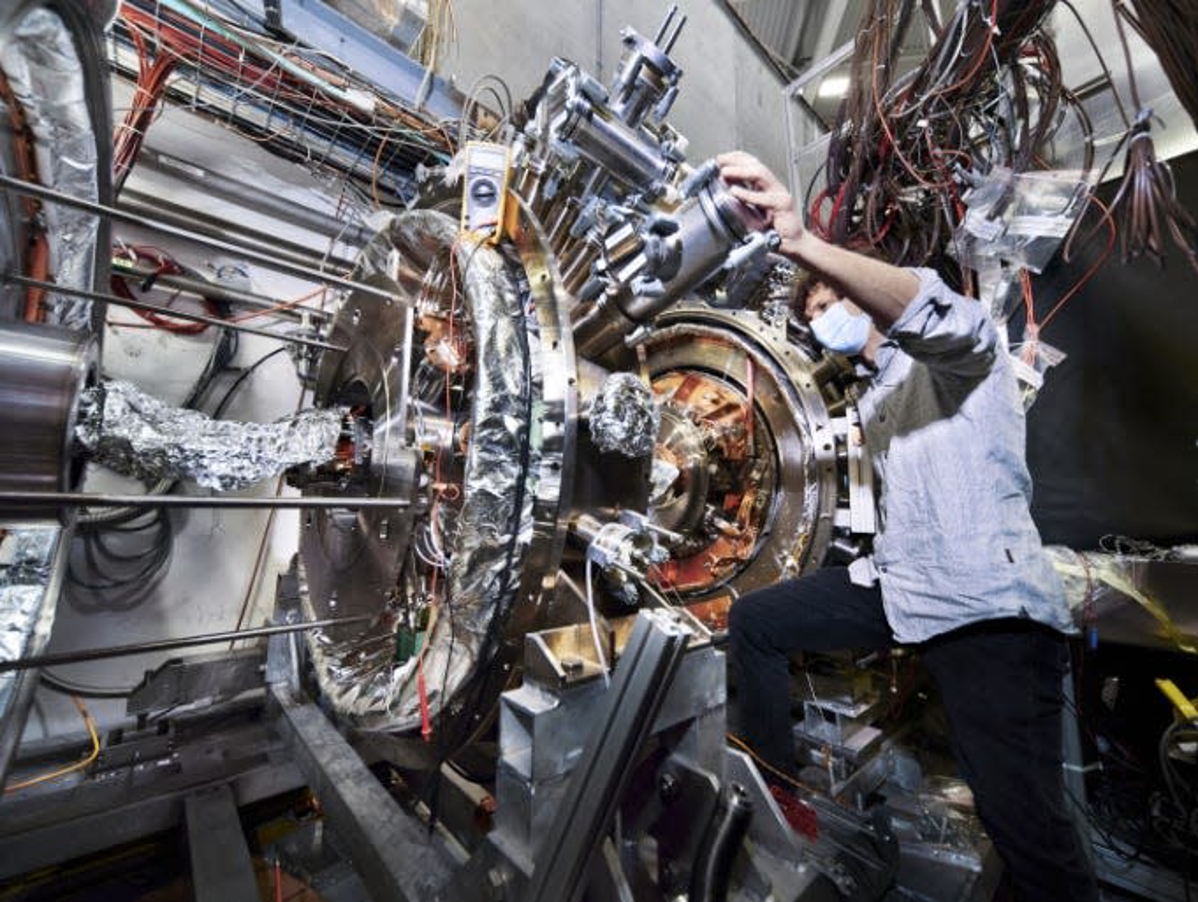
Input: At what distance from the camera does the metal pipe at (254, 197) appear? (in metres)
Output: ~2.12 m
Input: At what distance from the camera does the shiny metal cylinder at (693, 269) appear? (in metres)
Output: ~1.19 m
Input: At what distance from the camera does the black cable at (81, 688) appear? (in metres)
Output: ~1.76 m
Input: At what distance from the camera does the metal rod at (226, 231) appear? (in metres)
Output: ~2.03 m
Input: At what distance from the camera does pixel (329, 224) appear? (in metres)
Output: ~2.29 m
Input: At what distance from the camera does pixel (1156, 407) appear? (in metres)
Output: ~2.01 m
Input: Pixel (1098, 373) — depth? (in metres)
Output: ~2.14 m
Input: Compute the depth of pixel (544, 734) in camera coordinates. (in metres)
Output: ~0.92 m
